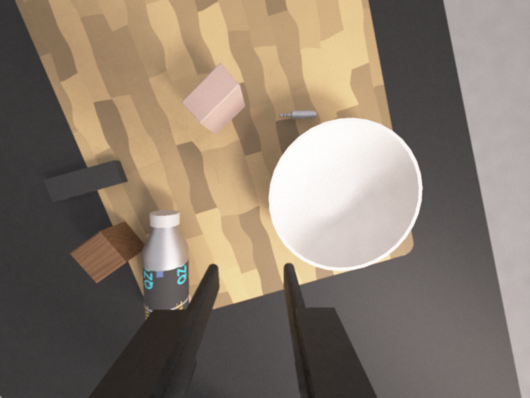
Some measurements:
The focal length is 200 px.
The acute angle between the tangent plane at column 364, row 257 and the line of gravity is 15 deg.
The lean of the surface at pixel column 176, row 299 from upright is 43 deg.
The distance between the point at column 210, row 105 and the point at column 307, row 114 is 110 millimeters.
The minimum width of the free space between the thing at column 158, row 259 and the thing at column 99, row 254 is 11 millimeters.
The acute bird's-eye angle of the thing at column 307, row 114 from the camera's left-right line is 2 deg.
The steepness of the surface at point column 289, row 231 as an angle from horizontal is 63 deg.
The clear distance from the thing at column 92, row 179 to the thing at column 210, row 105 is 111 millimeters.
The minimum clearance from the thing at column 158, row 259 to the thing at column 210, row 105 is 98 millimeters.
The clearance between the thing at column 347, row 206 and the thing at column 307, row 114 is 33 millimeters.
